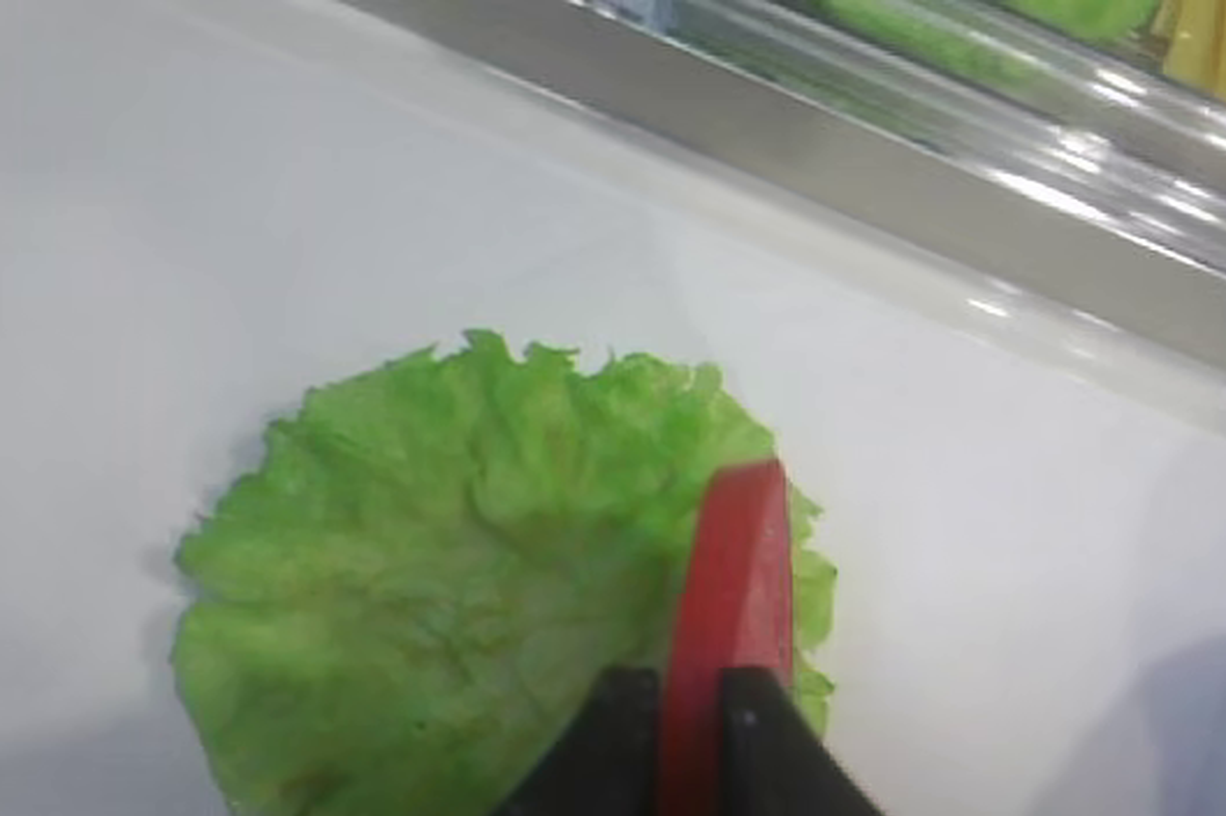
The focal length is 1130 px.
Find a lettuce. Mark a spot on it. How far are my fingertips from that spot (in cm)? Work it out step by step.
Where the fingertips would meet: at (688, 753), depth: about 12.2 cm
Lettuce: at (466, 603), depth: about 20.7 cm
Ahead = object depth - fingertip depth = 20.7 - 12.2 = 8.5 cm
Right of the fingertips: about -4.1 cm
Down from the fingertips: about -1.0 cm
Straight-line distance = sqrt(ahead^2 + right^2 + down^2) = sqrt(8.5^2 + (-4.1)^2 + (-1.0)^2) = 9.5 cm
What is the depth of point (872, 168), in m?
0.229
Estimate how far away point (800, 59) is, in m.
0.213
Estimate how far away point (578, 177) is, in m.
0.233
